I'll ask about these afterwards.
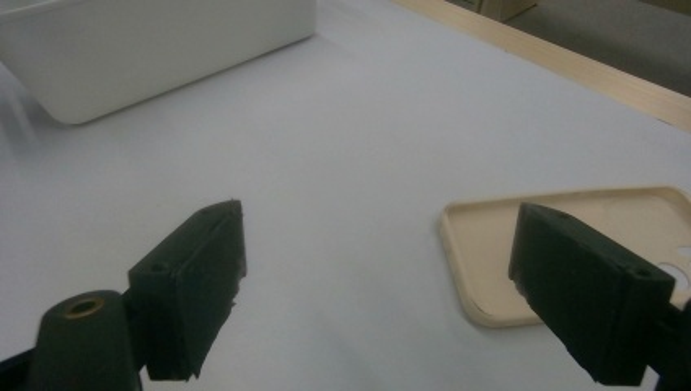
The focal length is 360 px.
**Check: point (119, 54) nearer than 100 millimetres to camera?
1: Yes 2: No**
2

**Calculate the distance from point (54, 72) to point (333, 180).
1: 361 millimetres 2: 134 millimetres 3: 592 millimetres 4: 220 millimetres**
4

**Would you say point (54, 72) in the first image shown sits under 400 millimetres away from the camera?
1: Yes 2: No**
1

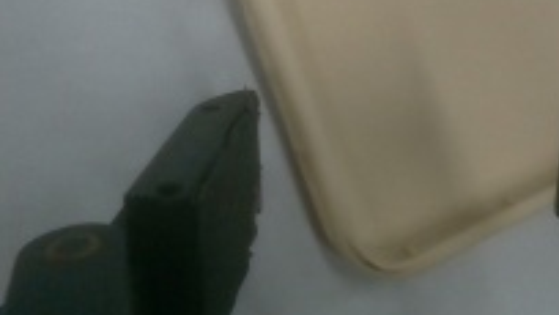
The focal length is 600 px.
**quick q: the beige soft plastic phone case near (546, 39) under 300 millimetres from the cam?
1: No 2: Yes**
2

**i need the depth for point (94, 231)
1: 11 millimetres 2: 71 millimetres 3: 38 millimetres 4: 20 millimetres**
2

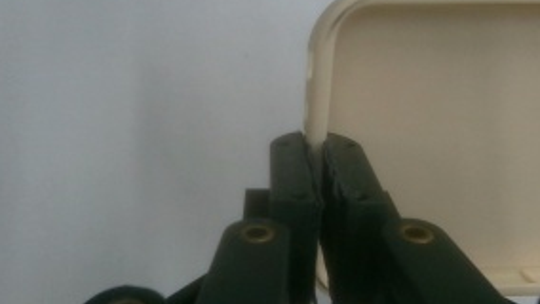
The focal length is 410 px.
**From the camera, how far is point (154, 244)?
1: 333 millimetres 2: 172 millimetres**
2

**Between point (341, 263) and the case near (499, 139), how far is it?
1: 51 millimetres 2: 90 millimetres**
2

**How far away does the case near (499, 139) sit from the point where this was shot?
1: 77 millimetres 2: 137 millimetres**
2

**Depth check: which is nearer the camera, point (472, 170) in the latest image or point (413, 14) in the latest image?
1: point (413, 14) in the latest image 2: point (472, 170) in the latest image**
1

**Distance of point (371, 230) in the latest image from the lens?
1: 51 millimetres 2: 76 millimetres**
2

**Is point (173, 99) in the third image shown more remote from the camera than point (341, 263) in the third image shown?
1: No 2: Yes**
2

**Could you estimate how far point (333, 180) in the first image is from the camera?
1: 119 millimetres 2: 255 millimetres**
2

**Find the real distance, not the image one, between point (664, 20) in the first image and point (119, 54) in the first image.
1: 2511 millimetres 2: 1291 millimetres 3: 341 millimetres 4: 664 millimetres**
1

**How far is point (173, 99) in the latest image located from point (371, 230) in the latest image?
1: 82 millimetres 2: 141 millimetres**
2

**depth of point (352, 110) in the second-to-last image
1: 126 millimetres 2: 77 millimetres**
1

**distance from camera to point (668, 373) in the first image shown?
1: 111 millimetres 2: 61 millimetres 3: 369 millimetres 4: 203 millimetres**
2

